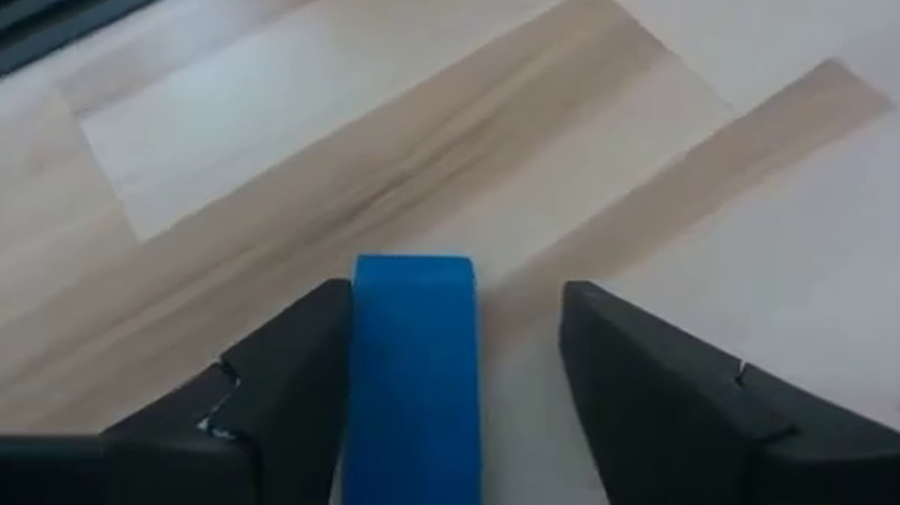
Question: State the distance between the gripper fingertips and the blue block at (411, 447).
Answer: Roughly 3.1cm.

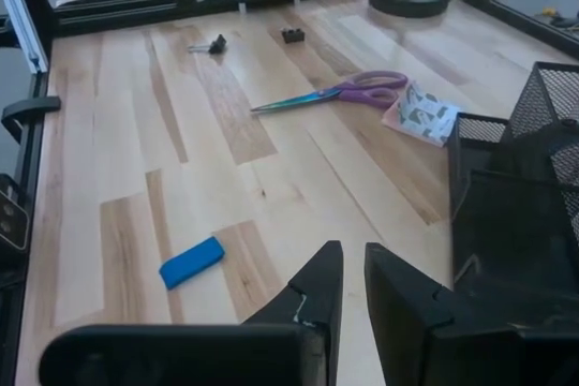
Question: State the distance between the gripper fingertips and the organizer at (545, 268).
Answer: Roughly 24.7cm.

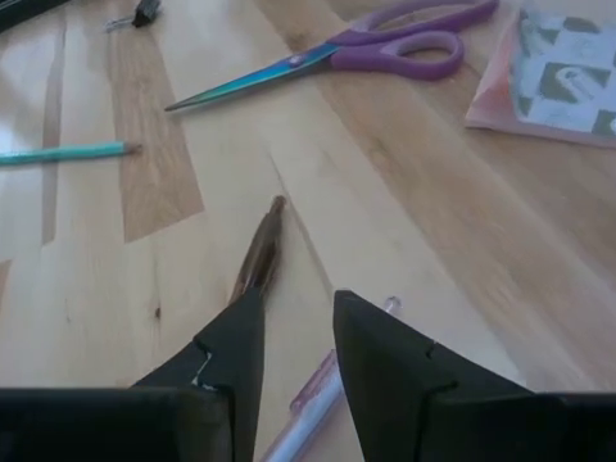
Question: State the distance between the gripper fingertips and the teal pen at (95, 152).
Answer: Roughly 21.8cm.

